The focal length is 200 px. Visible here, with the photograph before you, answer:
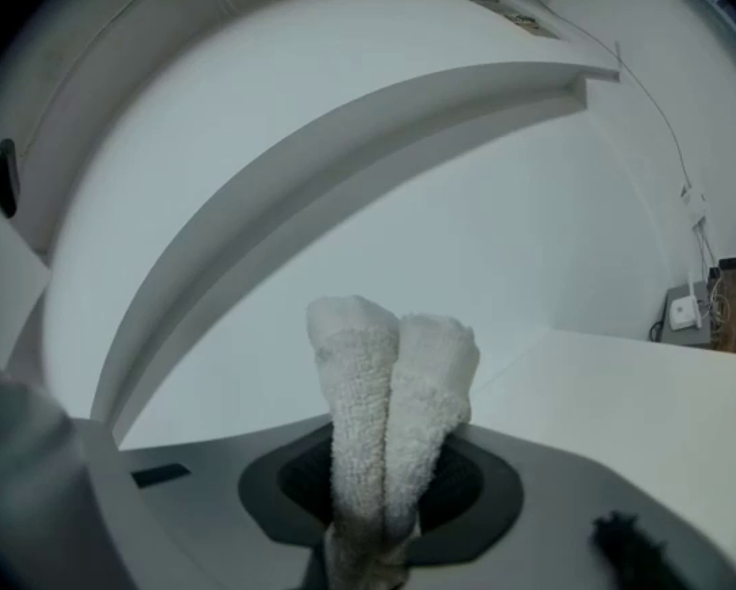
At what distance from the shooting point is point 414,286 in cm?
45.9

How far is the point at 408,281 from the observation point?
45.9cm

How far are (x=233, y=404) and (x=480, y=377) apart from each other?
67.2 cm

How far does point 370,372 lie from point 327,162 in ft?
1.756

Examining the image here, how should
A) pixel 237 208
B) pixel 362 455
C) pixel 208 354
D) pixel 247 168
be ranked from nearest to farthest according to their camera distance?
pixel 362 455 < pixel 247 168 < pixel 237 208 < pixel 208 354

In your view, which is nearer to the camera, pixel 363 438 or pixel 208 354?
pixel 363 438

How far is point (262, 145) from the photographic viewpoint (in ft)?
1.086

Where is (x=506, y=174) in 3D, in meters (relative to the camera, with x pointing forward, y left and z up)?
(0.449, -0.370, 0.339)

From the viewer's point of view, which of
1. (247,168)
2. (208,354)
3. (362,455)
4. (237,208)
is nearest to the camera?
(362,455)

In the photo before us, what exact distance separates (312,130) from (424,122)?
326 mm

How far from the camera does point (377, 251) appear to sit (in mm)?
465

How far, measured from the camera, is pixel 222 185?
0.334m

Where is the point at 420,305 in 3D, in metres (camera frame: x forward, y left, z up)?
(0.457, -0.121, -0.024)

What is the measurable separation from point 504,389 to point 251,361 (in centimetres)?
62.3

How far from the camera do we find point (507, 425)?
290 millimetres

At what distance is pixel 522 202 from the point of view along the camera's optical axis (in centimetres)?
44.5

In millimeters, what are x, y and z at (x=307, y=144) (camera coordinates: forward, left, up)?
(372, 130, 313)

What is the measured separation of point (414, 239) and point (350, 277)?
17.1 cm

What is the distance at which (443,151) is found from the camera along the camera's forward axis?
0.460m

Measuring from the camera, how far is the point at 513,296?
0.444 meters

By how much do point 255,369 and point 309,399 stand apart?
16.0cm

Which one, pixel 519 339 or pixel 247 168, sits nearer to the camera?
pixel 247 168
